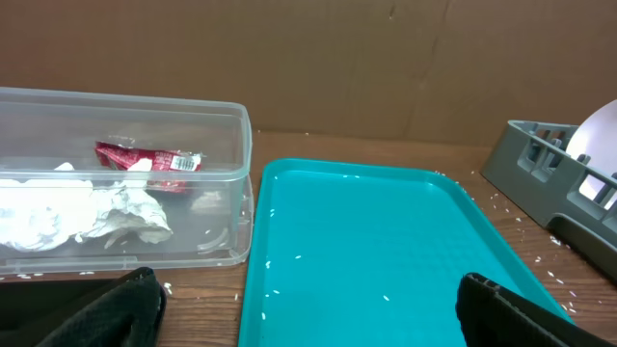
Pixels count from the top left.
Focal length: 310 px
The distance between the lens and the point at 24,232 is 26.5cm.
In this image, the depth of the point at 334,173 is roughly 49.0cm.
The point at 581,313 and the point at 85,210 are 48.8cm apart.
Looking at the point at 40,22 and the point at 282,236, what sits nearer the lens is the point at 282,236.
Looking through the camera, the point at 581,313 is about 32.0cm away.
